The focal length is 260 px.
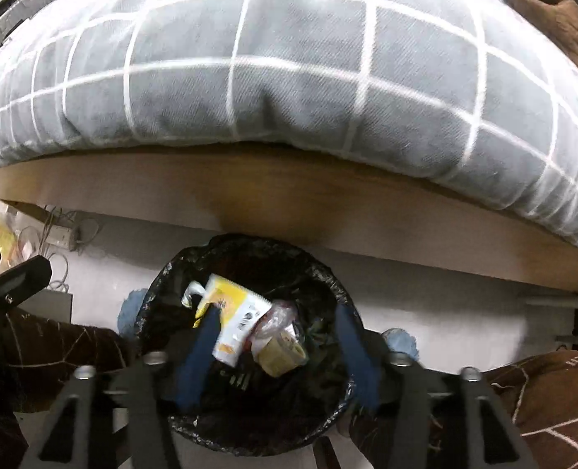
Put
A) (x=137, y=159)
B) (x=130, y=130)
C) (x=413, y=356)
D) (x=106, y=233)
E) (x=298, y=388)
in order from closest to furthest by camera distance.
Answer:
1. (x=130, y=130)
2. (x=137, y=159)
3. (x=298, y=388)
4. (x=413, y=356)
5. (x=106, y=233)

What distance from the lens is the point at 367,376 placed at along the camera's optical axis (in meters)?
0.08

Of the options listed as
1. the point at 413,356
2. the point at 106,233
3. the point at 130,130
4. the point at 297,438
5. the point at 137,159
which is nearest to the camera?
the point at 130,130

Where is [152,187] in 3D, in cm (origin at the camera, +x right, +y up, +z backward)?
(-12.3, 4.4, -20.5)

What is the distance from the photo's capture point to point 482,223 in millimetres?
161

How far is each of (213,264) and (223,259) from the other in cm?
1.5

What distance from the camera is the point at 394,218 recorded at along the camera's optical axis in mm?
194

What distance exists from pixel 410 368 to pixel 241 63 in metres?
0.12

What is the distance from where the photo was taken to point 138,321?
0.27 metres

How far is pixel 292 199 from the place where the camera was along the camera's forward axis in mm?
193

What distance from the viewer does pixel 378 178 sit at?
14.6 cm

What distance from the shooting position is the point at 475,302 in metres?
0.51

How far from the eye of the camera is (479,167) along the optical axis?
0.276 ft

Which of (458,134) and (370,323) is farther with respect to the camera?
(370,323)

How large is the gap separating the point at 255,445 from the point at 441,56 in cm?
37.3

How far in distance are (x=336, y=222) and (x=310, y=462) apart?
0.57 m

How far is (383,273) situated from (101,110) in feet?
1.80

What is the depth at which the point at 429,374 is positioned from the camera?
66 millimetres

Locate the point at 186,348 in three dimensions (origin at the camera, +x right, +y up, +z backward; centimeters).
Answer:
(-3.7, -4.1, -8.0)

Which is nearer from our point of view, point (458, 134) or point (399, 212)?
point (458, 134)

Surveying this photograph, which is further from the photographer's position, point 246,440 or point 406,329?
point 406,329

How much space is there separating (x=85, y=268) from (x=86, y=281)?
0.123 ft

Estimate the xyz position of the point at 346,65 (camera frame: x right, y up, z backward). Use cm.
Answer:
(2.0, 5.8, -7.2)
